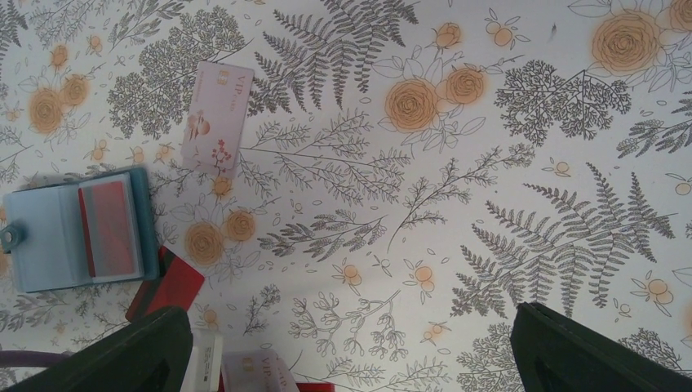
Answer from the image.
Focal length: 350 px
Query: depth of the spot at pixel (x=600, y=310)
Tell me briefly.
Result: Along the camera's viewing axis, the spot at pixel (x=600, y=310) is 9.5in out.
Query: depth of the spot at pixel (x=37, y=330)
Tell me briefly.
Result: Along the camera's viewing axis, the spot at pixel (x=37, y=330) is 14.2in out.
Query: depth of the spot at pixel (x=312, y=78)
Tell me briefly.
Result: Along the camera's viewing axis, the spot at pixel (x=312, y=78) is 11.2in out.
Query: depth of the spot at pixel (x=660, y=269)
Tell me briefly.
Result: Along the camera's viewing axis, the spot at pixel (x=660, y=269) is 9.2in out.
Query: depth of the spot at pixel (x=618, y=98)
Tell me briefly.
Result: Along the camera's viewing axis, the spot at pixel (x=618, y=98) is 9.3in out.
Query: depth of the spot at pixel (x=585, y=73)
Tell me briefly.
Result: Along the camera's viewing axis, the spot at pixel (x=585, y=73) is 9.4in out.
